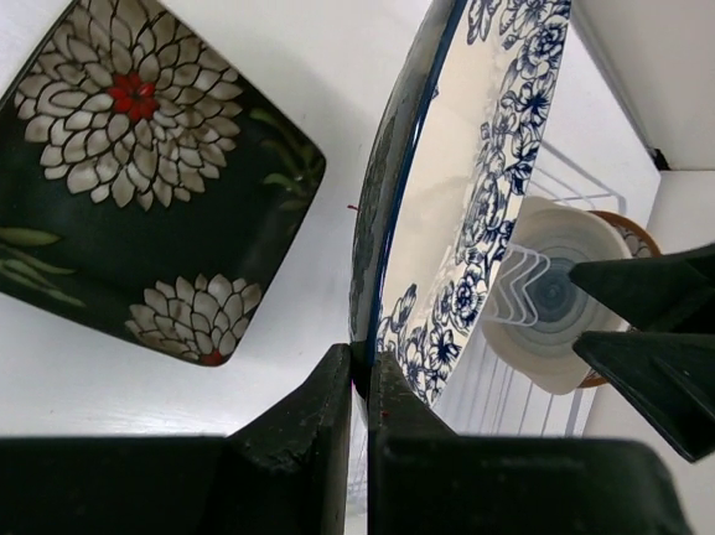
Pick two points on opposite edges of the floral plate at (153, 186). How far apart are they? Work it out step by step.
Actual size ≈ 19.1 cm
Opposite edges: (70, 318), (206, 46)
Size in pixels = √((206 − 70)² + (318 − 46)²) = 304 px
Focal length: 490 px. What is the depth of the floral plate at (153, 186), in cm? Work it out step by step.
Depth = focal length × actual size ÷ size in pixels = 490 × 19.1 ÷ 304 = 30.8 cm
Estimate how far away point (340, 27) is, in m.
0.403
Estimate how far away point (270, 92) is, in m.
0.374
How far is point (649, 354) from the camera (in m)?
0.236
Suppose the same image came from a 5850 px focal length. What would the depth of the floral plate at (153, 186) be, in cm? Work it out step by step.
Depth = focal length × actual size ÷ size in pixels = 5850 × 19.1 ÷ 304 = 367.5 cm
